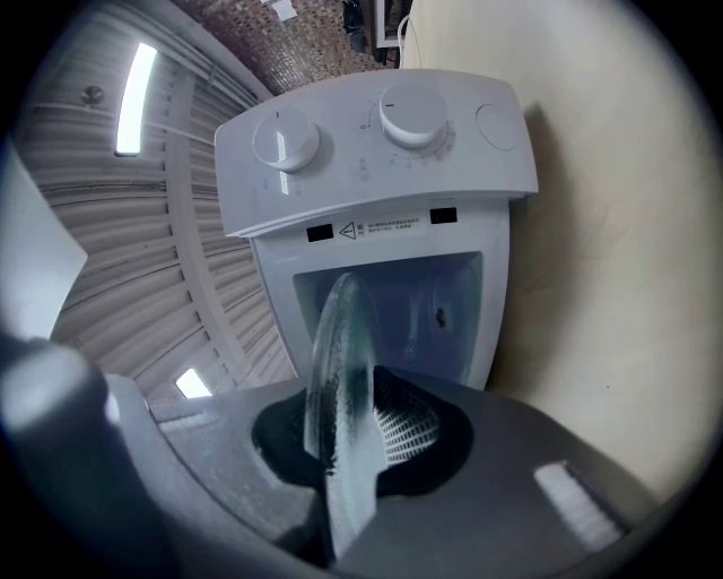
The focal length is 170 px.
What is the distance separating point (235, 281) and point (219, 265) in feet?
1.039

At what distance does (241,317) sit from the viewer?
200.3cm

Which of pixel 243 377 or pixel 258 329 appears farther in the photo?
pixel 258 329

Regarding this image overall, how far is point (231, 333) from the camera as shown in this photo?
5.018ft

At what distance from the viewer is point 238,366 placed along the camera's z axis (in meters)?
1.571

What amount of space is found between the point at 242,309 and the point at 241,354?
2.296 ft

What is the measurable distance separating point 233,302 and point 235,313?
154mm

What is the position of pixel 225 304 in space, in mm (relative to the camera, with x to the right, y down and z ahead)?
(-1772, 248, 1772)

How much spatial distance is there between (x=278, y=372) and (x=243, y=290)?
1.523 m

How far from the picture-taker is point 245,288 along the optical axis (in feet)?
7.090

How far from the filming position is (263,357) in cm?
229.3

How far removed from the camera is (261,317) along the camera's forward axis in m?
2.413

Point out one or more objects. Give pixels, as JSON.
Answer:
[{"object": "white microwave", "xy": [373, 158]}, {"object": "single clear glass turntable plate", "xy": [339, 362]}]

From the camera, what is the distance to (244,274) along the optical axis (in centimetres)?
215.9

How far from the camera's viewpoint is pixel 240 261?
6.845 ft

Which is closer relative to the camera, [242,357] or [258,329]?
[242,357]

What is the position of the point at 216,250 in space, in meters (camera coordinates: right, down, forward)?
(-1.858, -0.428, 1.683)
